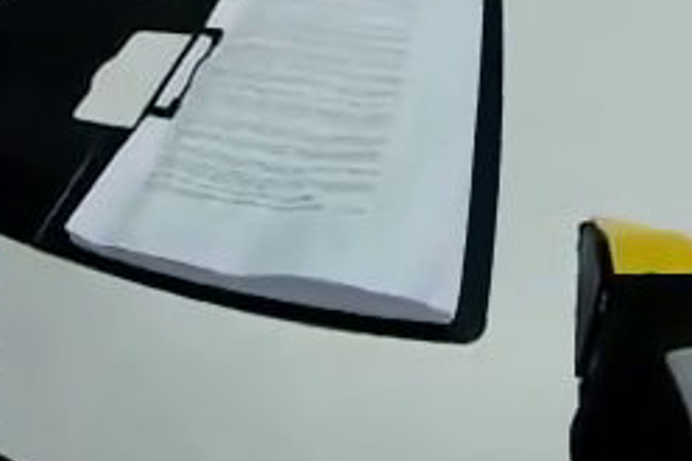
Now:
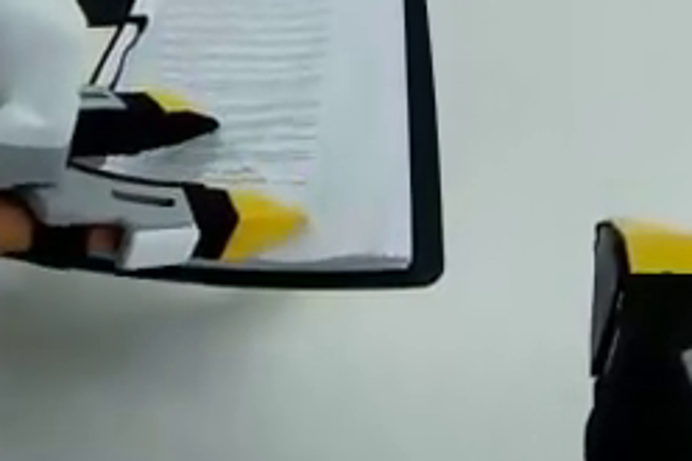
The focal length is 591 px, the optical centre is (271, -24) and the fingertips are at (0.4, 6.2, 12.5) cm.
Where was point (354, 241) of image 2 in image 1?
[402, 286]
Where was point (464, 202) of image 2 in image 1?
[514, 262]
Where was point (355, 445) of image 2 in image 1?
out of view
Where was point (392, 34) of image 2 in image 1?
[465, 81]
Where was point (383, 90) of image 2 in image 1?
[451, 138]
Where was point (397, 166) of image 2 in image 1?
[454, 217]
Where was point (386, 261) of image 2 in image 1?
[430, 313]
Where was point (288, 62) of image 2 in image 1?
[360, 97]
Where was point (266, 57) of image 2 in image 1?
[338, 88]
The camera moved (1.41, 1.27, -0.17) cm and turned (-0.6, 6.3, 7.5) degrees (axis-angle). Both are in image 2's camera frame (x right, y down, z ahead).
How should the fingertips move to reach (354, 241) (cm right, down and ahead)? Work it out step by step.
Same point in image 1: (402, 286)
Lens distortion: too large to triangulate
Estimated depth ~ 25.1 cm
Right of the camera ~ 3.8 cm
Down from the camera ~ 12.2 cm
From the fingertips = (right, down, depth) - fingertips = (3.8, 12.2, 25.1) - (0.4, 6.2, 12.5) = (3.4, 6.0, 12.6) cm
Between the fingers? no
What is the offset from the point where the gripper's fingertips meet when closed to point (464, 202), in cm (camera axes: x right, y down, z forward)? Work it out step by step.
Same point in image 1: (514, 262)
Lens distortion: too large to triangulate
Estimated depth ~ 26.7 cm
Right of the camera ~ 9.6 cm
Down from the camera ~ 11.2 cm
From the fingertips = (right, down, depth) - fingertips = (9.6, 11.2, 26.7) - (0.4, 6.2, 12.5) = (9.2, 5.0, 14.2) cm
Between the fingers? no
